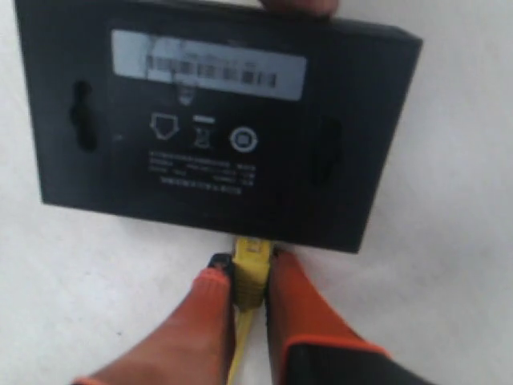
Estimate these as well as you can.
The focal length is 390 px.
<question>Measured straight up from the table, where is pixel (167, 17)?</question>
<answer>3 cm</answer>
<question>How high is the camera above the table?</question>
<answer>11 cm</answer>
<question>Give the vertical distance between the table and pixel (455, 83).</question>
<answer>0 cm</answer>
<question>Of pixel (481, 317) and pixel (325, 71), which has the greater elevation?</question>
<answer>Pixel (325, 71)</answer>
